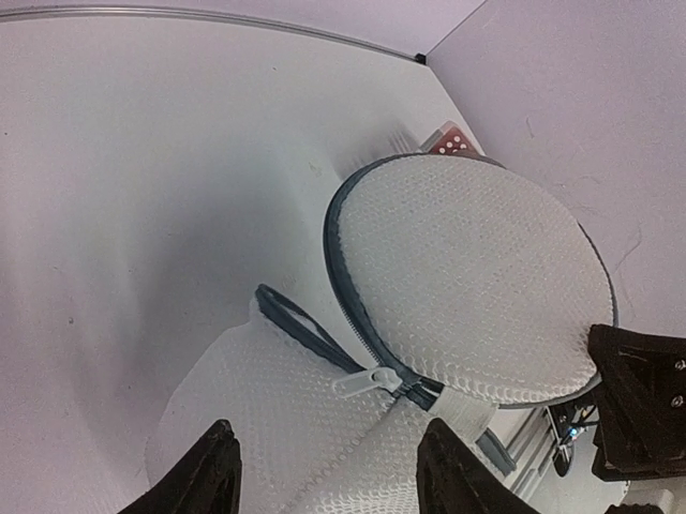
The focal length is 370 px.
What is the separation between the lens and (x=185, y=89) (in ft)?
1.173

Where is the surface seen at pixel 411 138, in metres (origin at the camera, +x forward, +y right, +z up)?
(0.566, 0.124, 0.182)

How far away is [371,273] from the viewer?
151 mm

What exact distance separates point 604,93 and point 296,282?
26.96 inches

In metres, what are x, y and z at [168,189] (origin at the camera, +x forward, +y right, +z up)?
(0.304, -0.149, 0.056)

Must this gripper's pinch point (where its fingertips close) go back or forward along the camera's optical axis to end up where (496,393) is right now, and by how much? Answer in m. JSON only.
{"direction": "forward", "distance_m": 0.031}

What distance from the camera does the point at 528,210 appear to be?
0.628 ft

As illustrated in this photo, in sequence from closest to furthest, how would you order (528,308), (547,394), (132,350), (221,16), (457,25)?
(547,394)
(528,308)
(132,350)
(221,16)
(457,25)

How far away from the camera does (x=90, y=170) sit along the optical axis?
0.266m

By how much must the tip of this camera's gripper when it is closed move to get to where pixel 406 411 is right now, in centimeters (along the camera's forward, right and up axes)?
(4.1, 3.0, -1.1)

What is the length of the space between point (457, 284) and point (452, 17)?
0.799 metres

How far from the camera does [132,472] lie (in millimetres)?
198

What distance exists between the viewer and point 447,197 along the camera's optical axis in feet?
0.607

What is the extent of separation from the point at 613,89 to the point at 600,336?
0.672 metres

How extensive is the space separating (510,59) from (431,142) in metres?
0.453

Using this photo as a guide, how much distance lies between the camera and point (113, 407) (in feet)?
0.691

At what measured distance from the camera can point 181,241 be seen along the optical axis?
29.3 centimetres

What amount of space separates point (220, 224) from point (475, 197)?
0.222 m

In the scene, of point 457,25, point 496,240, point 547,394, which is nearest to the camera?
point 547,394

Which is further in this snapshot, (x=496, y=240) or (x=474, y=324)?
(x=496, y=240)

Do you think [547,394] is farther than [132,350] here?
No

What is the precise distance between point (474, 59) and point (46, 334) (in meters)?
0.896

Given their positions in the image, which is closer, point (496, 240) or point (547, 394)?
point (547, 394)

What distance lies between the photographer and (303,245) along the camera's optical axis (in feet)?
1.190

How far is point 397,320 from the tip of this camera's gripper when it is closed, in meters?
0.060

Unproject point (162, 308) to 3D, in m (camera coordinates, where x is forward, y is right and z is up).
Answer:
(0.262, -0.134, -0.045)

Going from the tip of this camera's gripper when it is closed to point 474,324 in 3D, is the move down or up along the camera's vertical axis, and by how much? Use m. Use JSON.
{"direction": "up", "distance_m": 0.022}
